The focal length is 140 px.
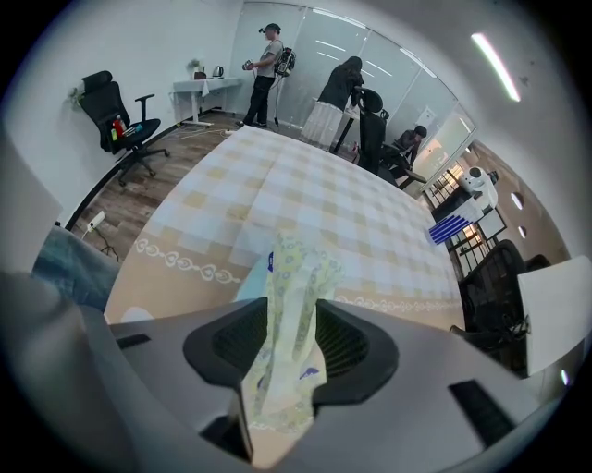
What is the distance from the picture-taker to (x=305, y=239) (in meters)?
0.210

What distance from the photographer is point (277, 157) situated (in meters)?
0.307

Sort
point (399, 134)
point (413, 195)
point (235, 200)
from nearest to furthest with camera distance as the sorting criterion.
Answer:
point (235, 200) → point (399, 134) → point (413, 195)

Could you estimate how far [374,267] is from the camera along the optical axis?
0.729 feet

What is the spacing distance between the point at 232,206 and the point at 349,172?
1.119ft

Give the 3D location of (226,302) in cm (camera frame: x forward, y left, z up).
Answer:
(13.7, 7.4, -7.7)

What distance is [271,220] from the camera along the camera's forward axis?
21.0cm

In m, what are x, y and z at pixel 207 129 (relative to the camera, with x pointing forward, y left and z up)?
(1.716, 1.359, 1.644)

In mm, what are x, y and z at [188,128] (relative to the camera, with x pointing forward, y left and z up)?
(1621, 1695, 1686)

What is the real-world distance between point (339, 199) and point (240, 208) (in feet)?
0.664

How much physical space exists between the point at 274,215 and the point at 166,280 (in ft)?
0.556

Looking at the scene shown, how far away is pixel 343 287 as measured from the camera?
18.8 cm

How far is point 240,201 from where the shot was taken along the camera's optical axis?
211mm

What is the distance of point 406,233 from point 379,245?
141mm

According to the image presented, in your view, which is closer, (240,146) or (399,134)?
(240,146)

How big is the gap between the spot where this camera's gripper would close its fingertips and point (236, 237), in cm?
11.1

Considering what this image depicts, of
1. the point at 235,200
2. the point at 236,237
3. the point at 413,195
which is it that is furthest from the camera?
the point at 413,195

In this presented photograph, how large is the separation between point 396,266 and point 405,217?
210 mm

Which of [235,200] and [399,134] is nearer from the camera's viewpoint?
[235,200]

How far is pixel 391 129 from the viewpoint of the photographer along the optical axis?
2.117 meters

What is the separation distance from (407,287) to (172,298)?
37.5 centimetres

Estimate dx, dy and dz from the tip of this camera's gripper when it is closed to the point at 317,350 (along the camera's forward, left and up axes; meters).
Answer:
(0.030, -0.036, -0.087)

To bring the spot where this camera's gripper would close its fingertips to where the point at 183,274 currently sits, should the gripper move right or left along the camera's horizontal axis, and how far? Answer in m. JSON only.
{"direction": "left", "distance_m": 0.121}

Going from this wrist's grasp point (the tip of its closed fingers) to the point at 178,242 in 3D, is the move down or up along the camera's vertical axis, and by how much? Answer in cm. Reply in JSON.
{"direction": "up", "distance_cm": 4.1}

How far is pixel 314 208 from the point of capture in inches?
9.91

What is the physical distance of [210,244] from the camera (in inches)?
6.45

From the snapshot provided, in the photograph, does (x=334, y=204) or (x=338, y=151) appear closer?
(x=334, y=204)
